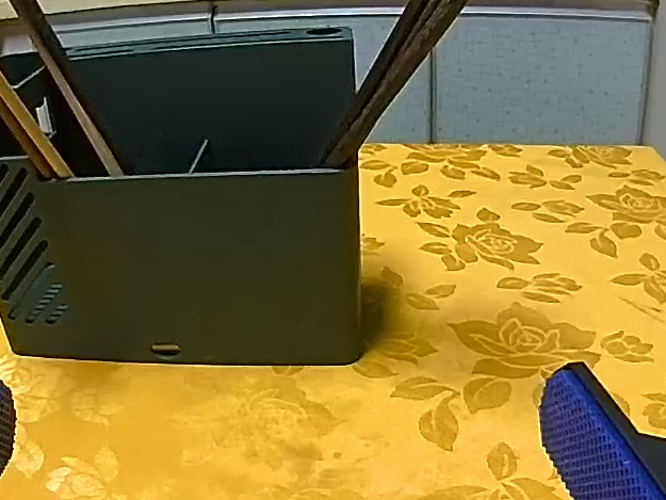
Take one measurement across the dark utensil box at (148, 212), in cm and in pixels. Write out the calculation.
True size ≈ 17.1 cm
Edges: (143, 44), (154, 360)
Size in the image = √((154 − 143)² + (360 − 44)²) = 316 px
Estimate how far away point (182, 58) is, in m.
0.320
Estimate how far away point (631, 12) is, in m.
0.934
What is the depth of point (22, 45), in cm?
117.6
